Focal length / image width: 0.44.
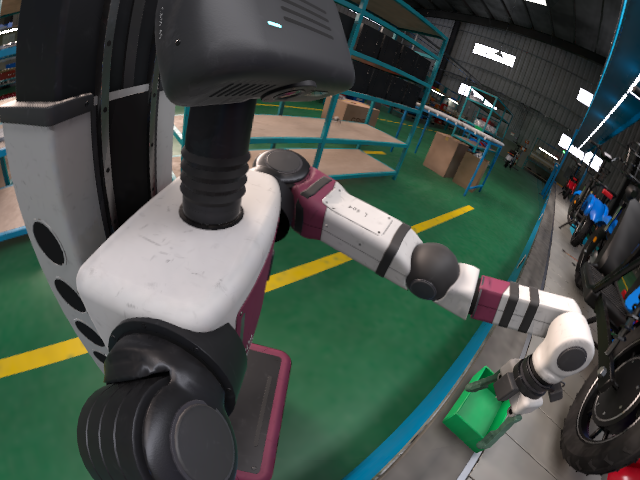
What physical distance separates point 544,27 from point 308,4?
1704.8 cm

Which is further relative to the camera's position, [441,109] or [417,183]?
[441,109]

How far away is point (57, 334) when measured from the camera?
68.0 centimetres

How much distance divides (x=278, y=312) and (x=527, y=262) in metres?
1.25

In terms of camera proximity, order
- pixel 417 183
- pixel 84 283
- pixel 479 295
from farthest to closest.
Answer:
pixel 417 183, pixel 479 295, pixel 84 283

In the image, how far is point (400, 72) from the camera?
6.337ft

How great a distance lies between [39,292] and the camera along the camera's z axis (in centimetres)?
75.9

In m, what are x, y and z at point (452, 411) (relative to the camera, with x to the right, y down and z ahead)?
(0.261, 0.338, 0.436)

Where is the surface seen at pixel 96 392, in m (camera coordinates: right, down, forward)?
(-0.161, 0.110, 0.134)

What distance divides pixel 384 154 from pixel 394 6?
220.9 cm

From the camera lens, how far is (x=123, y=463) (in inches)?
3.49

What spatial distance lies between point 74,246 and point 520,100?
55.619 feet

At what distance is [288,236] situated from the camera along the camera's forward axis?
5.171 feet

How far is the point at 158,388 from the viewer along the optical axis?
13.3 cm

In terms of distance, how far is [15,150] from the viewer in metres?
0.13

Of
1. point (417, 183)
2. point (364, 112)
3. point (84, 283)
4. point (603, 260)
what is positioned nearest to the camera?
point (84, 283)

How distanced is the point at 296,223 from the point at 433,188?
3054 mm

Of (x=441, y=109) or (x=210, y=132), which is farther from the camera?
(x=441, y=109)

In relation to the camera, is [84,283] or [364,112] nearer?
[84,283]

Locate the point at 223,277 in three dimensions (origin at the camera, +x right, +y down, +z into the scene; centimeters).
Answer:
(-7.5, 2.9, 20.8)

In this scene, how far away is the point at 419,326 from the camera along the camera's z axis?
4.130 feet

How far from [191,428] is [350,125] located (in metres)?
2.81

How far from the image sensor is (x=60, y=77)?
0.12 metres
